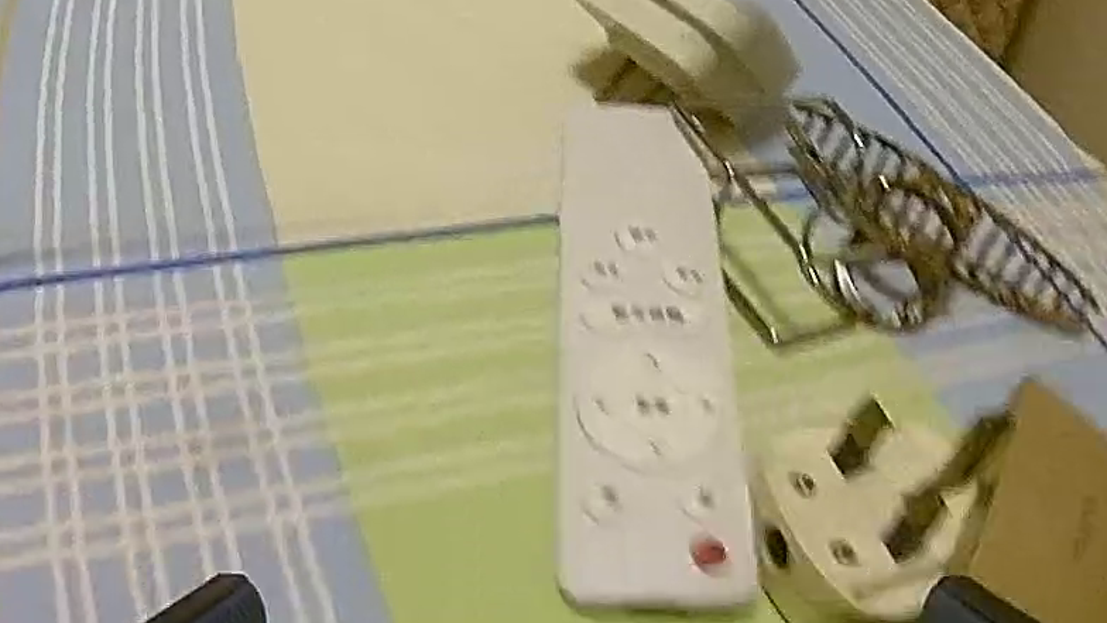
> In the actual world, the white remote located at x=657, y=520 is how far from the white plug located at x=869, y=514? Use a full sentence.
The straight-line distance between the white remote located at x=657, y=520 and the white plug located at x=869, y=514 is 1.9 inches.
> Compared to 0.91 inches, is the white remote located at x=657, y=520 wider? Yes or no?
Yes
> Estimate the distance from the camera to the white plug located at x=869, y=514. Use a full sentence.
The camera is separated from the white plug located at x=869, y=514 by 8.6 inches.
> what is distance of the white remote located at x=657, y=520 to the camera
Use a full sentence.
The distance between the lens and the white remote located at x=657, y=520 is 8.1 inches.
